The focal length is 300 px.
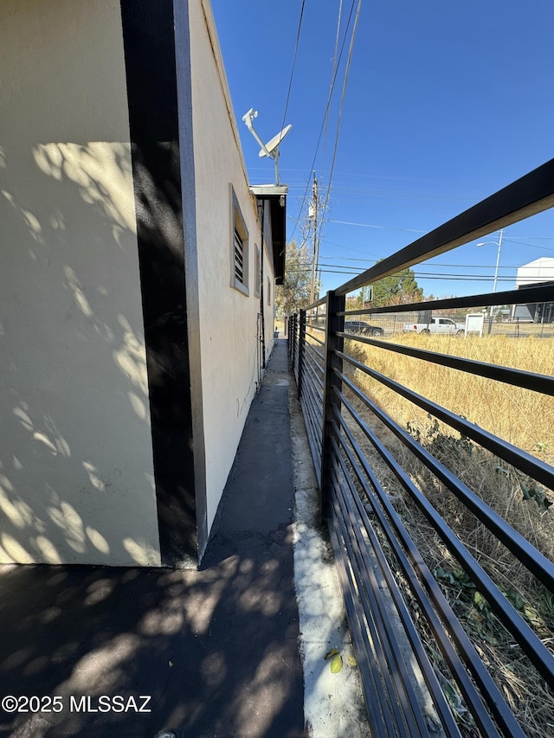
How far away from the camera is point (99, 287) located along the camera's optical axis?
1.48 meters

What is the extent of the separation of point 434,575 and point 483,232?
1.84 meters

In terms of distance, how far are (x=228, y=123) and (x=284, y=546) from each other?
3.27m

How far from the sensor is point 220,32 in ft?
8.13

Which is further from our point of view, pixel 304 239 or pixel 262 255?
pixel 304 239

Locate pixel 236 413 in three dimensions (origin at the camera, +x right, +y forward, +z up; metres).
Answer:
(-0.42, 3.20, -0.47)

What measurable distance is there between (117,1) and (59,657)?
2.81 m

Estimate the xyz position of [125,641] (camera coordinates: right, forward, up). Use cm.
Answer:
(-68, 137, -122)

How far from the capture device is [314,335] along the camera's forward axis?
187 inches

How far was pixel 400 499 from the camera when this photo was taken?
229cm

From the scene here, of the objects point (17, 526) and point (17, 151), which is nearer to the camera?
point (17, 151)

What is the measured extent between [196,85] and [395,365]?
4.42 metres

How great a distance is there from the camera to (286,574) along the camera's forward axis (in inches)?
68.2

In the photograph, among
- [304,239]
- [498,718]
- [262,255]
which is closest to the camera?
[498,718]

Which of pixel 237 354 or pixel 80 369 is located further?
pixel 237 354

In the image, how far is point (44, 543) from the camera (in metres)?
1.71

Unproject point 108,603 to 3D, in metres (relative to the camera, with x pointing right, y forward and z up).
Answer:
(-0.85, 1.54, -1.18)

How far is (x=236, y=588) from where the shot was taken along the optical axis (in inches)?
64.9

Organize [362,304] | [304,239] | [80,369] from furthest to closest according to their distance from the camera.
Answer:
[304,239] > [362,304] > [80,369]

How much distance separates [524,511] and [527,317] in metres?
1.46

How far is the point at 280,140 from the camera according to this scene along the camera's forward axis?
572 cm

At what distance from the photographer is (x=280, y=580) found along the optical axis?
1.69m

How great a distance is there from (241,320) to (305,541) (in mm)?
2408
